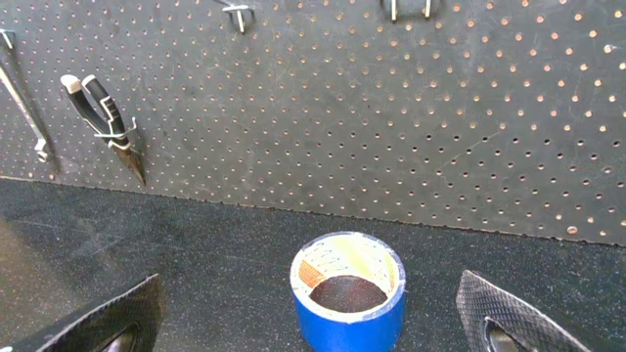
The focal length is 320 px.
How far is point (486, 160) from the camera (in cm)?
31.7
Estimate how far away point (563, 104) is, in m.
0.278
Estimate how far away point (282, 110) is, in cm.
36.2
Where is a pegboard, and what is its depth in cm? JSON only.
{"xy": [440, 120], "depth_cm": 31.5}
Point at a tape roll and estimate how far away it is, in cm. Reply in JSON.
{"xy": [346, 253], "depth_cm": 29.2}
